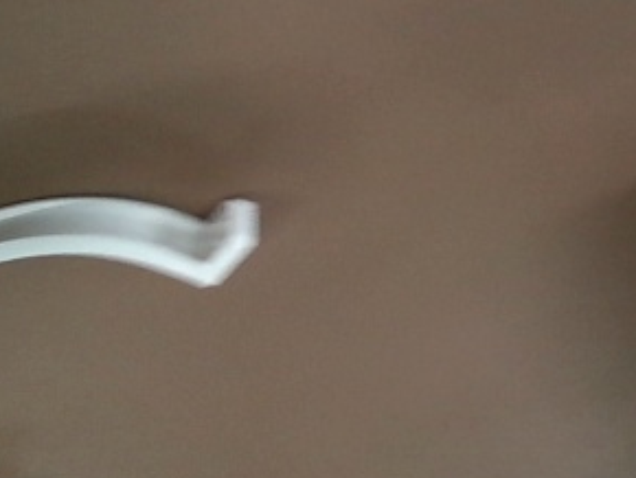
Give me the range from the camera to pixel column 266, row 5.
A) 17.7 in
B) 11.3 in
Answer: B)
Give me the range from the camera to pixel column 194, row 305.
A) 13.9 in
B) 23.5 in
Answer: A)
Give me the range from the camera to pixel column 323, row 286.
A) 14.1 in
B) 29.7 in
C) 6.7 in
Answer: A)
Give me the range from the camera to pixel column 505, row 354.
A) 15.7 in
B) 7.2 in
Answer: A)
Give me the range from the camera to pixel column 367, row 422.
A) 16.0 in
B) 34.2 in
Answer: A)
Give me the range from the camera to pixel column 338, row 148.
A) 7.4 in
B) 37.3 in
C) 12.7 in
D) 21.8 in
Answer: C)
